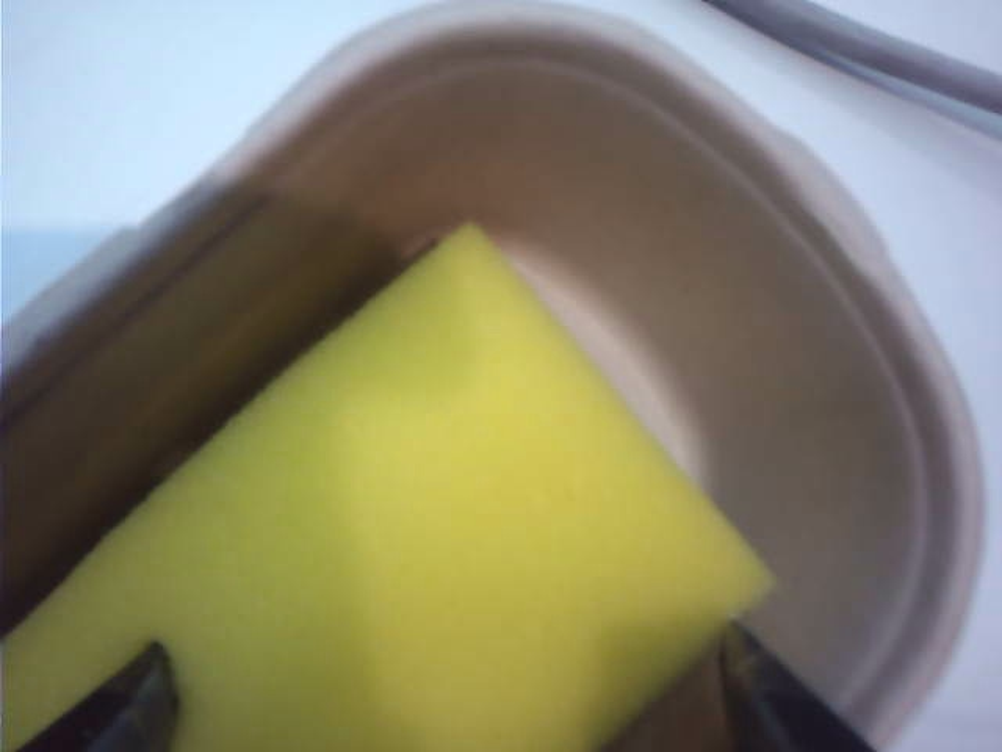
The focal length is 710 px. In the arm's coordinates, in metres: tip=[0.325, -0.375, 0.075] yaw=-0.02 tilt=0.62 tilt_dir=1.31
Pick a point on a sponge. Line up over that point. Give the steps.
Sponge: pixel (406, 547)
Going straight down, the gripper lands at: (442, 654)
Error right in the image ≈ -0.006 m
Error up in the image ≈ 0.014 m
Image right, in the arm's axes = (cos(yaw), sin(yaw)) = (cos(-0.02), sin(-0.02)) = (1.000, -0.020)
Image up, in the arm's axes = (-sin(yaw), cos(yaw)) = (0.020, 1.000)
Move = error right × image right + error up × image up = -0.006 × (1.000, -0.020) + 0.014 × (0.020, 1.000) = (-0.006, 0.014) m
New position = tip + move = (0.325, -0.375) + (-0.006, 0.014) = (0.319, -0.361) m
Distance to move = √((-0.006)² + 0.014²) = 0.015 m
Lined up already (within 0.02 m)? 0.015 < 0.02, so yes
